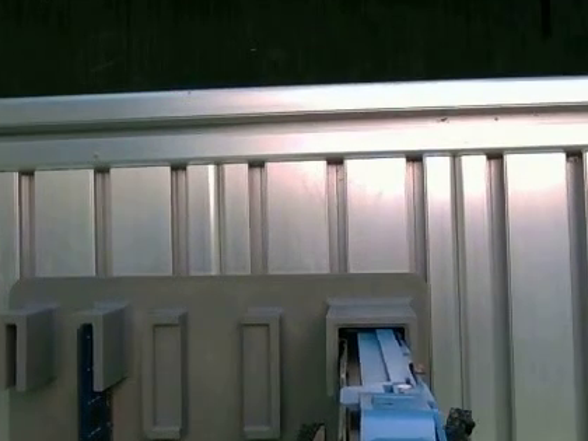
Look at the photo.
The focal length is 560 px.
> What is the distance between point (x=80, y=157) and point (x=149, y=332), measured point to point? Answer in centimeters.
roughly 9.6 cm
> What is the distance between point (x=443, y=185) and point (x=408, y=62), measured point to point? Answer in centimeters.
roughly 84.9 cm
> What is the distance between point (x=185, y=347) and point (x=45, y=199), measured point to point? Answer in centimeters.
roughly 10.5 cm
> What distance is point (x=443, y=185) from the camera at? Answer in centimeters.
roughly 27.1 cm
